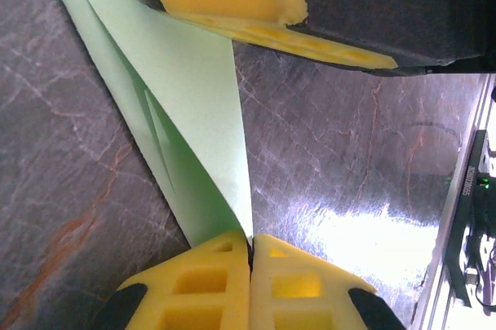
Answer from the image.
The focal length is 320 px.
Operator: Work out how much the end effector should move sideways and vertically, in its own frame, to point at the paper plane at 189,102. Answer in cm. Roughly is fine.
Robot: 2 centimeters to the left, 4 centimeters up
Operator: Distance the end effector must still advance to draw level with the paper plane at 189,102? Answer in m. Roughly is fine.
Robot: approximately 0.01 meters
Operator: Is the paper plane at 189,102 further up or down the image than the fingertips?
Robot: up
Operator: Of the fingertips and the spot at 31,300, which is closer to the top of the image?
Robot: the fingertips
